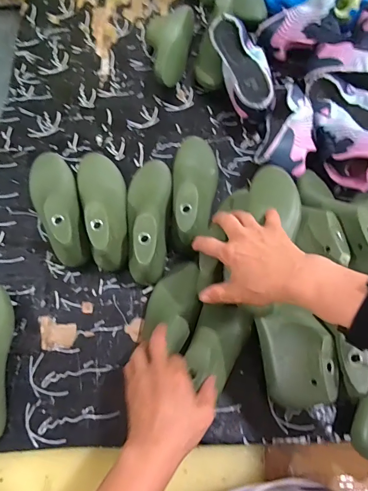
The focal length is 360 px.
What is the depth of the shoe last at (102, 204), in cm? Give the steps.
Edge pixels: (94, 152), (117, 270)
Actual size ≈ 18.7 cm
Size in pixels = √((117 − 94)² + (270 − 152)²) = 120 px
Distance from the camera = focal length × actual size / size in pixels = 360 × 18.7 / 120 = 56.1 cm
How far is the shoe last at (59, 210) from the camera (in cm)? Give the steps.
Edge pixels: (45, 152), (70, 267)
Actual size ≈ 18.3 cm
Size in pixels = √((70 − 45)² + (267 − 152)²) = 118 px
Distance from the camera = focal length × actual size / size in pixels = 360 × 18.3 / 118 = 55.8 cm
